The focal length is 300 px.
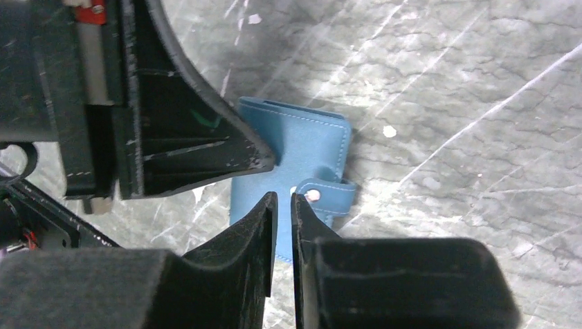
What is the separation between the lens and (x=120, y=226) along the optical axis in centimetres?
30.9

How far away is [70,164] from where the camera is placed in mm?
116

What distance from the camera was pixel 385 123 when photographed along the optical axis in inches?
7.06

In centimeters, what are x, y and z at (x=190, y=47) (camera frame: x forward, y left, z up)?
(21.9, 7.3, 8.6)

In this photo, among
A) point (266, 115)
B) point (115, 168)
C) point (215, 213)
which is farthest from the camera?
point (215, 213)

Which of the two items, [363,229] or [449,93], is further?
[363,229]

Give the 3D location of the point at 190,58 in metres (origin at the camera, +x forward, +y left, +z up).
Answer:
(0.221, 0.074, 0.078)

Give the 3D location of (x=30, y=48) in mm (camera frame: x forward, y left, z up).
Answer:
(105, 91, 41)

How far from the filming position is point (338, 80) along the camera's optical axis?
0.183m

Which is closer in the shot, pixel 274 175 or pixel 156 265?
pixel 156 265

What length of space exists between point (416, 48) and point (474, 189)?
86mm

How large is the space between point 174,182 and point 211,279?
0.400 ft

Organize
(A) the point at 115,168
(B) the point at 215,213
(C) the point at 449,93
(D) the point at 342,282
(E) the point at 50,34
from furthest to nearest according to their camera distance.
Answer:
(B) the point at 215,213, (C) the point at 449,93, (A) the point at 115,168, (E) the point at 50,34, (D) the point at 342,282

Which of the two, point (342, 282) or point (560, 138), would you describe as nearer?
point (342, 282)

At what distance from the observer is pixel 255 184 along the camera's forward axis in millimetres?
207

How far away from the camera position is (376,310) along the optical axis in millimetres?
30

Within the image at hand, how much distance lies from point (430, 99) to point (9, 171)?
478 mm

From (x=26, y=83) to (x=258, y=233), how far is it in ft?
0.319

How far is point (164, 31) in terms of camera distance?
113 mm

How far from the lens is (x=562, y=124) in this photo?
0.478ft

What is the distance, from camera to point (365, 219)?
201 millimetres

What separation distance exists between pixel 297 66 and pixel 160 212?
0.185 meters

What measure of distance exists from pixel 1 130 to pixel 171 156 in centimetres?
6.3
